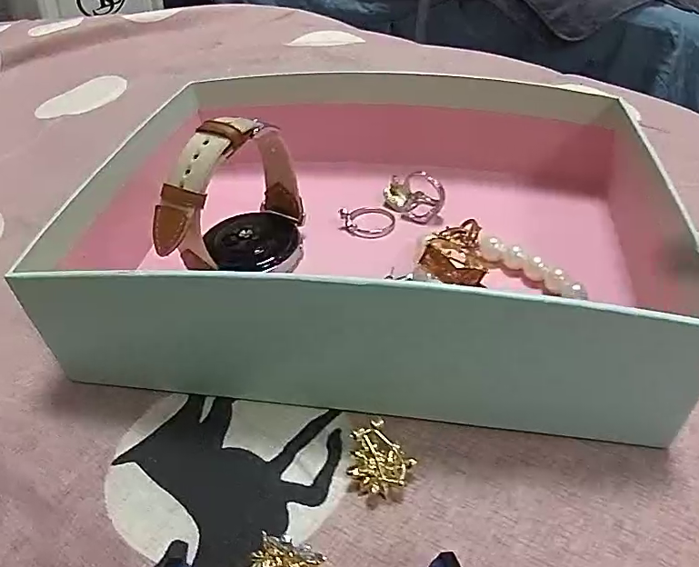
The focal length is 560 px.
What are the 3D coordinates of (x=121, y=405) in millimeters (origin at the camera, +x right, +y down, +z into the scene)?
(-72, 36, 163)

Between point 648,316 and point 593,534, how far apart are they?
0.185ft

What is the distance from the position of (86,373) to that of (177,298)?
2.24 inches

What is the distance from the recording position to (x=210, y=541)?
0.126 metres

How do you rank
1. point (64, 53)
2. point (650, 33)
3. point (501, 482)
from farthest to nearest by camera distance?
point (650, 33)
point (64, 53)
point (501, 482)

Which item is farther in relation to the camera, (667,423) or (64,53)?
(64,53)

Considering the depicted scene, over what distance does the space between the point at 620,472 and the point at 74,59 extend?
1.700 feet

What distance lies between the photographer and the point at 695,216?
23.1 cm

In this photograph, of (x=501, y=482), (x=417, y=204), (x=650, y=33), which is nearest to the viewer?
(x=501, y=482)

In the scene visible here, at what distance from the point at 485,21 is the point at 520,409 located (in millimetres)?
775

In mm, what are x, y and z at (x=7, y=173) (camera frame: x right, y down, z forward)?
(-199, -78, 287)

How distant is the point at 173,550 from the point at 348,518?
0.151 ft

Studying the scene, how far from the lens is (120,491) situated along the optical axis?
139 mm

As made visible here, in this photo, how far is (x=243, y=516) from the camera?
132 millimetres

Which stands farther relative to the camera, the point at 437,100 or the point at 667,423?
the point at 437,100

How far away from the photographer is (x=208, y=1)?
154.9 centimetres

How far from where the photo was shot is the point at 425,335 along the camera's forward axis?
131mm

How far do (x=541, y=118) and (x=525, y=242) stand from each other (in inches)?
2.49

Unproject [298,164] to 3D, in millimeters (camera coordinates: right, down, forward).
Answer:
(-24, -60, 272)

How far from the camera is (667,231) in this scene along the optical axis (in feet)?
0.519

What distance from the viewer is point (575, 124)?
9.10 inches

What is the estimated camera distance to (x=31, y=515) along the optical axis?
130mm
